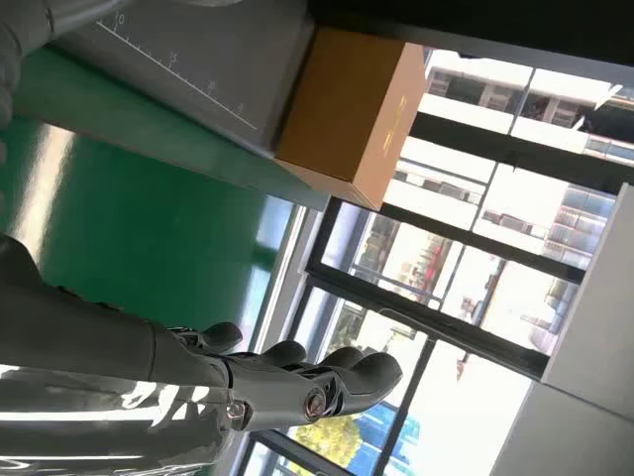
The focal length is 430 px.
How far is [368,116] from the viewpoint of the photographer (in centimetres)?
47.2

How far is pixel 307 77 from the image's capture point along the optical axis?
46.9cm

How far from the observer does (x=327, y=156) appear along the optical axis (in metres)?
0.484

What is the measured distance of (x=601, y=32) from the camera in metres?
0.355

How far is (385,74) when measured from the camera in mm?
462

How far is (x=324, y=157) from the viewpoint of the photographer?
485 millimetres
